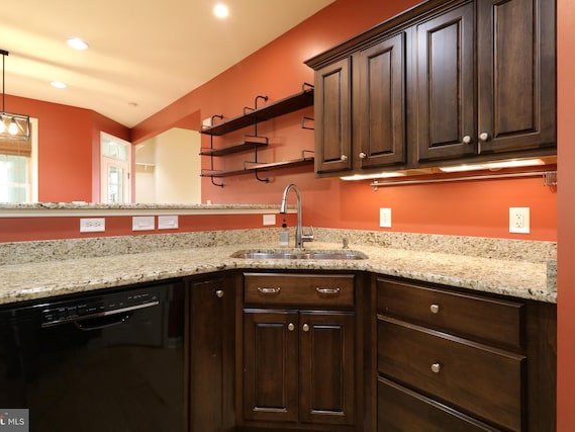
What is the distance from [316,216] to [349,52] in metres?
1.22

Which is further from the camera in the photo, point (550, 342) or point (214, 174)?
point (214, 174)

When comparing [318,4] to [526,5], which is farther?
[318,4]

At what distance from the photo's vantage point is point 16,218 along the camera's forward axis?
1.51m

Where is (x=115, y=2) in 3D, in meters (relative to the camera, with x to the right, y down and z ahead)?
(-1.34, -1.66, 2.45)

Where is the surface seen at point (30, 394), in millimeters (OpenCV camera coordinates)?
(-895, 620, 1093)

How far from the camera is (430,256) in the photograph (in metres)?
1.75

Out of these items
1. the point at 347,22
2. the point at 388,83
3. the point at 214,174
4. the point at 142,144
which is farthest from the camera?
the point at 142,144

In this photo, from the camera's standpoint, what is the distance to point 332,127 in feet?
6.58

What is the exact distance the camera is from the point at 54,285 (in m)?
1.14

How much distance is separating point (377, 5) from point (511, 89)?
1308mm

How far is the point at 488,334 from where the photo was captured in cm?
115

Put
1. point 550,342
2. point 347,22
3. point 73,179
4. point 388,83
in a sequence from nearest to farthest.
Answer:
1. point 550,342
2. point 388,83
3. point 347,22
4. point 73,179

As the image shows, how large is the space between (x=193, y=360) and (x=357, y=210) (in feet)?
4.76

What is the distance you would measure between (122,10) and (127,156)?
4014 millimetres

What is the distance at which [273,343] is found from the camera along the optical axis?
162 centimetres

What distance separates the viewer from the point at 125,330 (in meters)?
1.30

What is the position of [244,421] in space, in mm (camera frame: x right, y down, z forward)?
(-225, 1059, 1637)

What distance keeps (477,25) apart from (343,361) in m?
1.64

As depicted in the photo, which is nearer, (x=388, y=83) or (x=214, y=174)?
(x=388, y=83)

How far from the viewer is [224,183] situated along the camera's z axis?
143 inches

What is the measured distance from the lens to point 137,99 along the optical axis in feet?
15.1

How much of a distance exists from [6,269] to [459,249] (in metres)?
2.23
